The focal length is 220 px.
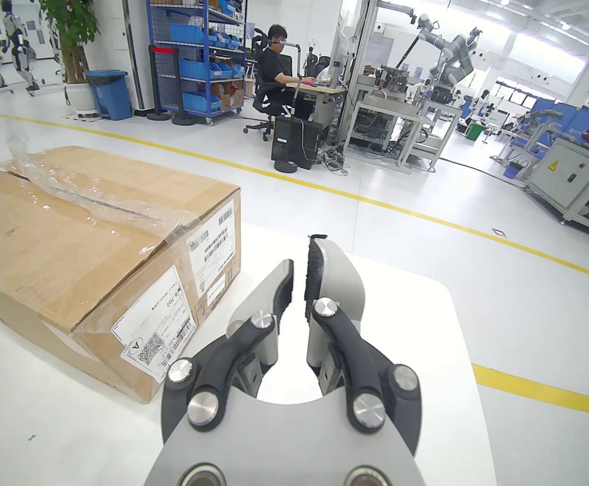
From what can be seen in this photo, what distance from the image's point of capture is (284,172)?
2.262 meters

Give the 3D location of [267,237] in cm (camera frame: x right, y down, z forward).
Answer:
(-5.1, -1.7, 50.7)

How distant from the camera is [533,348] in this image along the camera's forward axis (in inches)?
43.46

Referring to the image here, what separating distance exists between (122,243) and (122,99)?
3772 mm

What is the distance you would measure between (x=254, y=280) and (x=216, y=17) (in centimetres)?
341.2

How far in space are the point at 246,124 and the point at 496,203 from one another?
351.2cm

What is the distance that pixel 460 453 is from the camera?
9.73 inches

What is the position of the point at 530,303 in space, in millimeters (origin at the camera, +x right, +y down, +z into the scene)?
(1549, 352, 1349)

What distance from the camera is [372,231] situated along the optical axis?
5.490 ft

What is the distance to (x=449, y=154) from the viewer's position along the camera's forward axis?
12.350ft

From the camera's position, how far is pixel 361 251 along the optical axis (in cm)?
148.6

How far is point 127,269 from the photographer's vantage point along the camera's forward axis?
0.181 m

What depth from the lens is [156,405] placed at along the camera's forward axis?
0.249 metres

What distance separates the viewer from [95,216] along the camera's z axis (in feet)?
0.724

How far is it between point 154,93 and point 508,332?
427.8 cm

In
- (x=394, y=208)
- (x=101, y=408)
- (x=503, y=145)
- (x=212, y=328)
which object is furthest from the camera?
(x=503, y=145)

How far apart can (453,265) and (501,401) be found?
841mm

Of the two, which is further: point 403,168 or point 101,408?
point 403,168

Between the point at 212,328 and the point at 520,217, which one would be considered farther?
the point at 520,217

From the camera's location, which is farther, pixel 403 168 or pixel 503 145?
pixel 503 145

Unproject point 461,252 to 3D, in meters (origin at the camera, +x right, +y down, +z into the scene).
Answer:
(1.295, 0.041, 1.648)

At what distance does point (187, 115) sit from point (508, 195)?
4541 mm

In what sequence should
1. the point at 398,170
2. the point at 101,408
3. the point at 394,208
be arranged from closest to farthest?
the point at 101,408 < the point at 394,208 < the point at 398,170
